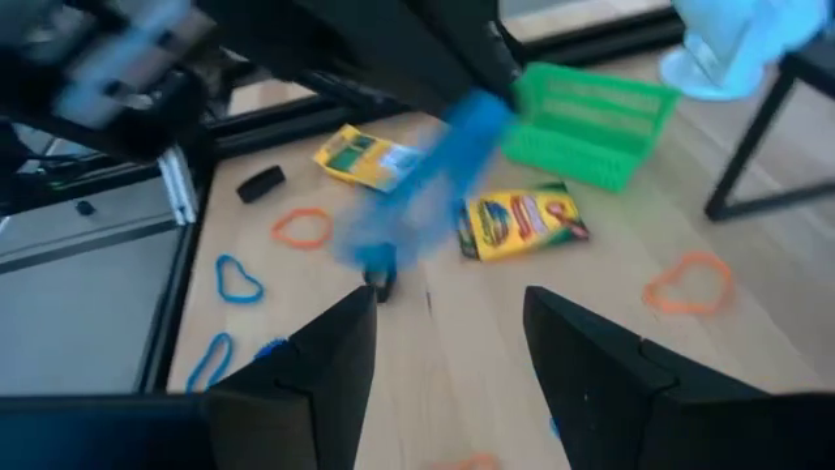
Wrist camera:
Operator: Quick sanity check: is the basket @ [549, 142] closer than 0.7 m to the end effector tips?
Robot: Yes.
